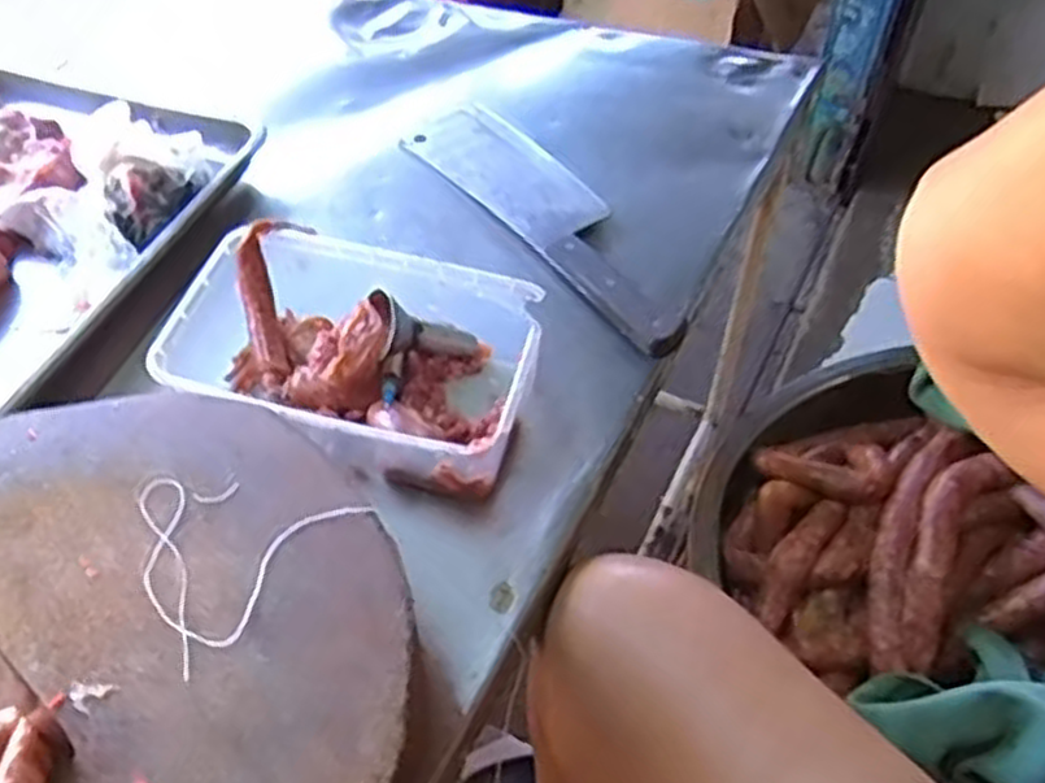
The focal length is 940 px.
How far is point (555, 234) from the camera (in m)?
0.772
